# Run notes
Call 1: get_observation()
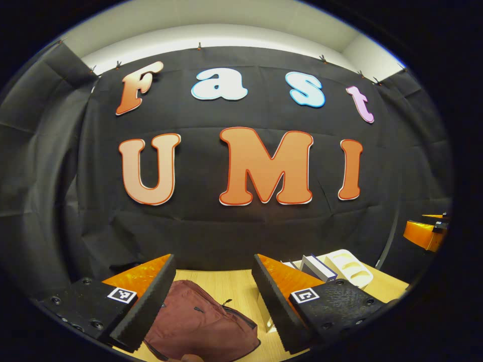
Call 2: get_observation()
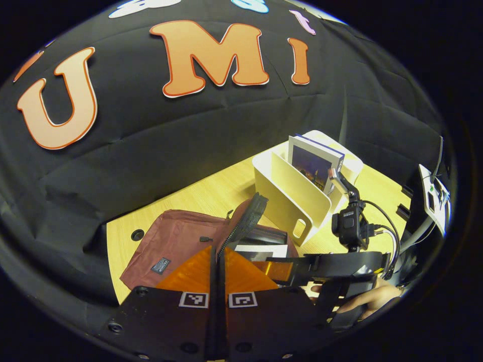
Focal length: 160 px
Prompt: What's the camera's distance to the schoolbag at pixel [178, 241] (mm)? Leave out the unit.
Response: 347

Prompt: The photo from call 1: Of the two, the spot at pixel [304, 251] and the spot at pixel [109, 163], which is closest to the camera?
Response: spot at pixel [109, 163]

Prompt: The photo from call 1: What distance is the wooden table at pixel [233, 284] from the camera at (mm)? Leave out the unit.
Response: 551

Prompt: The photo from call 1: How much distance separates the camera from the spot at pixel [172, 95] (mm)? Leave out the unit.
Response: 526

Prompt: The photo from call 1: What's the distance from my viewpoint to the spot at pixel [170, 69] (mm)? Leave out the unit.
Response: 510

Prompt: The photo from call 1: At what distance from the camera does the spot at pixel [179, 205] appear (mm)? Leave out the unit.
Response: 565

